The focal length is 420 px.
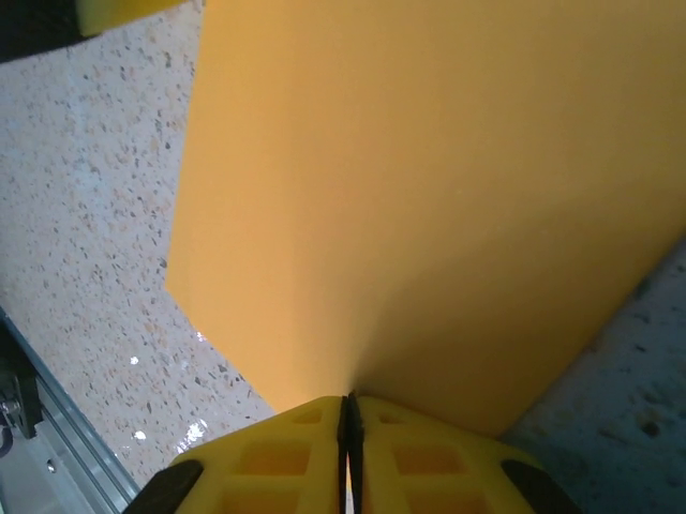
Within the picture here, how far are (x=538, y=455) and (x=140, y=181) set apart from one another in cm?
12.5

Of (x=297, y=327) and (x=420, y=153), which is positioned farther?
(x=297, y=327)

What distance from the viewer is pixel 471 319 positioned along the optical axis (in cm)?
7.0

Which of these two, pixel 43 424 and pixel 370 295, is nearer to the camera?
pixel 370 295

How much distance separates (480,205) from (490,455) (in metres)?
0.04

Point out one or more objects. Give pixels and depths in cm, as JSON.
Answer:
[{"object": "paper", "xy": [429, 183], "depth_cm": 6.9}]

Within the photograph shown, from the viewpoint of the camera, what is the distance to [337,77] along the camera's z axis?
7.5cm

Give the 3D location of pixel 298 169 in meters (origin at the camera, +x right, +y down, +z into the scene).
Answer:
(-0.010, -0.019, 0.087)

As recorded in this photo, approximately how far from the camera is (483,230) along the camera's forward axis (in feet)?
0.21

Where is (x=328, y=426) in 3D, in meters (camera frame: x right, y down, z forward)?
(-0.003, 0.029, 0.074)

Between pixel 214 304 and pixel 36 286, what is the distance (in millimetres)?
169

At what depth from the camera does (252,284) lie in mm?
106

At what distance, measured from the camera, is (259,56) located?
0.09 metres

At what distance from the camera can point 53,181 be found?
0.17 meters

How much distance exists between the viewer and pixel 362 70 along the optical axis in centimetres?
7.2

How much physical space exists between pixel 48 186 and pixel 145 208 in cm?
8.1

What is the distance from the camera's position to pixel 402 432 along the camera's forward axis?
0.07m

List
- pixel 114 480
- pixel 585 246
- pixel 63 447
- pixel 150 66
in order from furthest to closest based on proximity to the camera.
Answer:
1. pixel 63 447
2. pixel 114 480
3. pixel 150 66
4. pixel 585 246
